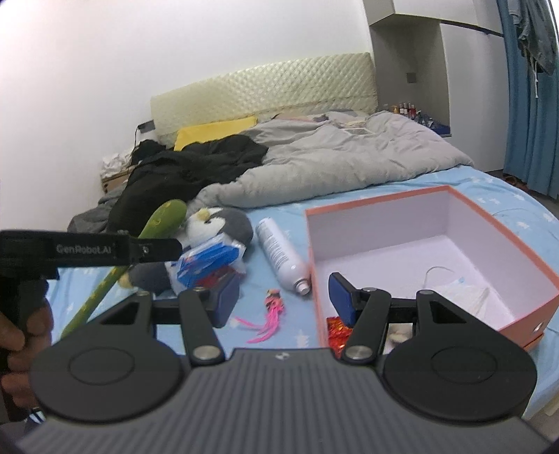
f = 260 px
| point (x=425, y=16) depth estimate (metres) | 1.13 |
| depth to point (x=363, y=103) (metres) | 1.82 |
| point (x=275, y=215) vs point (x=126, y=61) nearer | point (x=275, y=215) |
